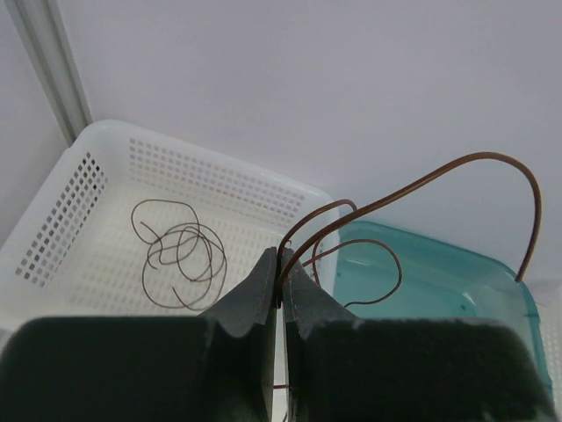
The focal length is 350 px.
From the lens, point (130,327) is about 3.3 cm away.
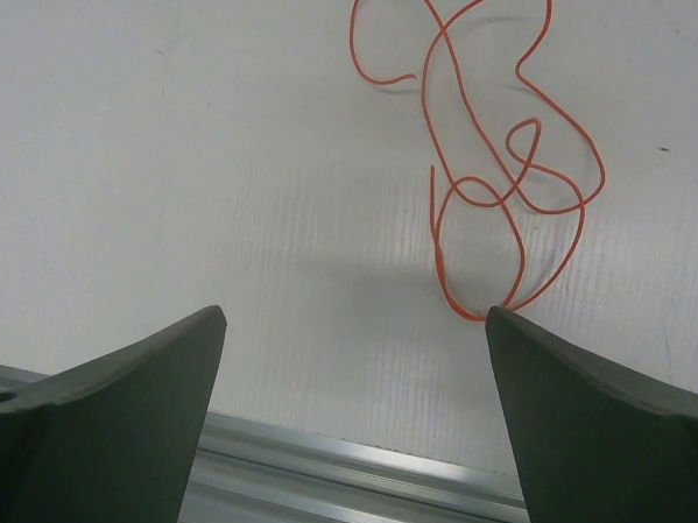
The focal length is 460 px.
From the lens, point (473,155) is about 25.3 cm away.
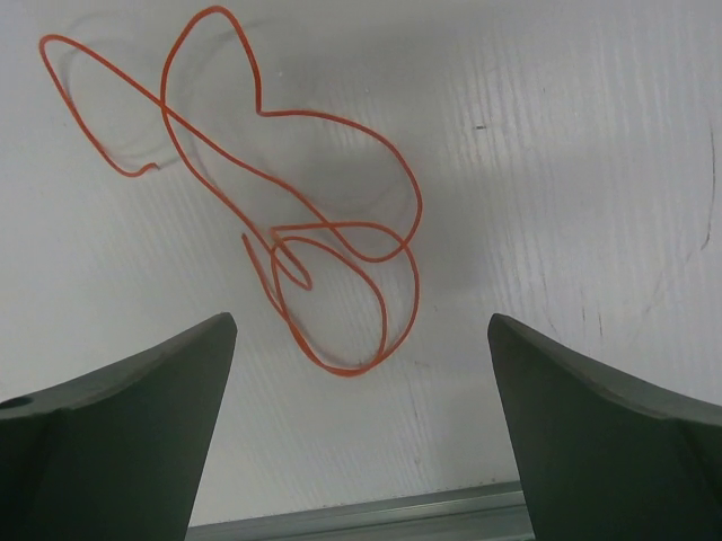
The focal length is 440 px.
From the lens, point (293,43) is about 19.1 cm away.
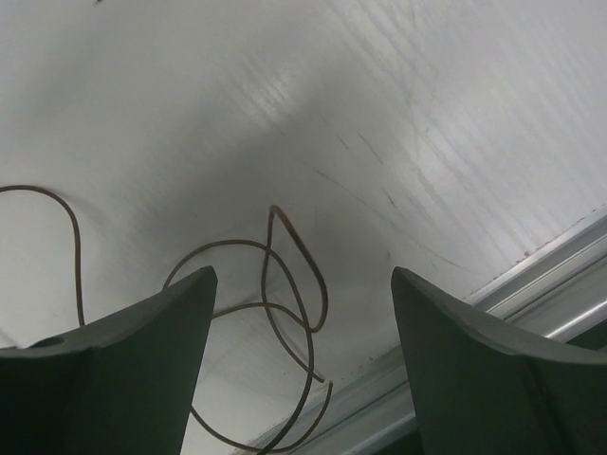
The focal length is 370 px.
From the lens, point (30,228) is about 17.3 cm away.
